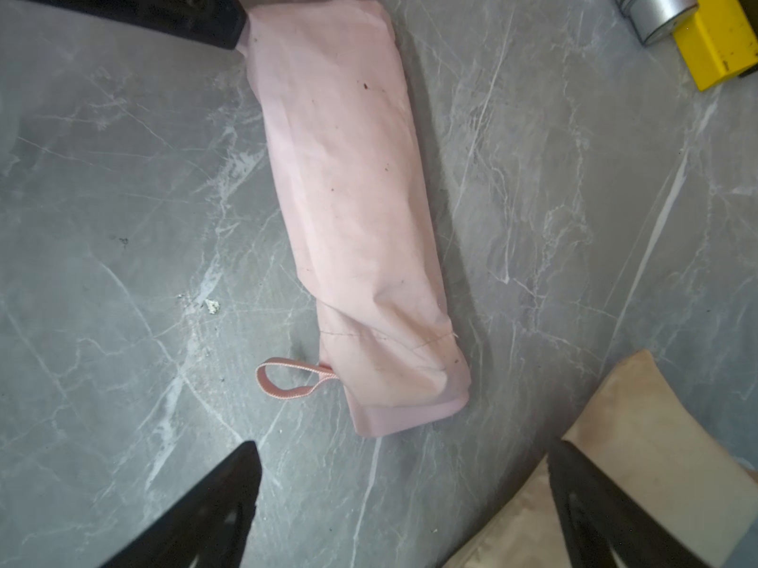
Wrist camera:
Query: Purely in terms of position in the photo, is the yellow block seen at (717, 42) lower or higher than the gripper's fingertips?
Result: higher
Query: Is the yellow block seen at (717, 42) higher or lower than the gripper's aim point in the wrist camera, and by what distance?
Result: up by 120 millimetres
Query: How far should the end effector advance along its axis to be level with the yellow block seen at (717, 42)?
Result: 155 millimetres
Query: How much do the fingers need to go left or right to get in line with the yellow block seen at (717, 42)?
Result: right by 173 millimetres
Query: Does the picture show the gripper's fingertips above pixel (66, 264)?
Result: no
